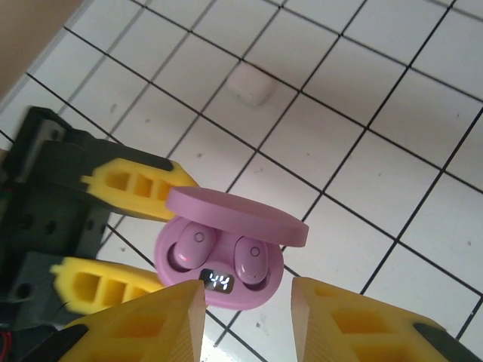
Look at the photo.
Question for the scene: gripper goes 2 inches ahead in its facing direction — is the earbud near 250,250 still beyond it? No
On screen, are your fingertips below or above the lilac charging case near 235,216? Below
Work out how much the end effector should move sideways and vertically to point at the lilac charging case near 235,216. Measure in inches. 0.2 inches left, then 0.6 inches up
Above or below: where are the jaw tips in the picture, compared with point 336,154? Below
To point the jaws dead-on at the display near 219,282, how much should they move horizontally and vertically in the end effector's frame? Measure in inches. 0.5 inches left, then 0.9 inches down
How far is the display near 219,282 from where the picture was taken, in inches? 5.1 inches
